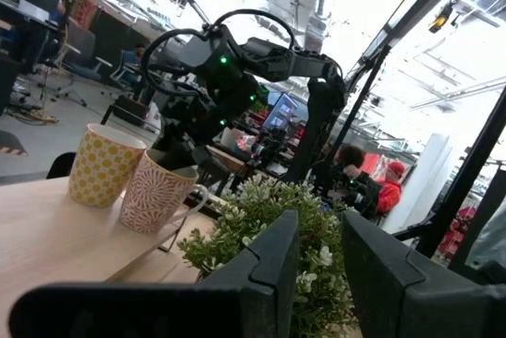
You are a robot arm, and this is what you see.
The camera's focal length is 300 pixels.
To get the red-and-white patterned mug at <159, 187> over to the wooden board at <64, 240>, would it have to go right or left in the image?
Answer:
Left
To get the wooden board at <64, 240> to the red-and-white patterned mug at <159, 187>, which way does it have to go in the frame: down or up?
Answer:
Up
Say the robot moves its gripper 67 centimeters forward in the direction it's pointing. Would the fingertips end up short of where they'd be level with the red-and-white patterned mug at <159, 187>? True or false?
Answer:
False
